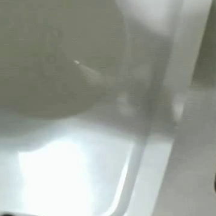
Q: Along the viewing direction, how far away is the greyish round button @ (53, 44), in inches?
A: about 6.9 inches
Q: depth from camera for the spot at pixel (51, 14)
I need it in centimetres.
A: about 17.4 centimetres
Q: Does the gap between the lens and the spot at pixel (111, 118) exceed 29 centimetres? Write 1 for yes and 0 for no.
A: 0
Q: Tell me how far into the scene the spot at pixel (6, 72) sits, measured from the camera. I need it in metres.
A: about 0.173 metres
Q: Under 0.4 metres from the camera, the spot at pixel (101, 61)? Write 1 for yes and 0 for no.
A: 1
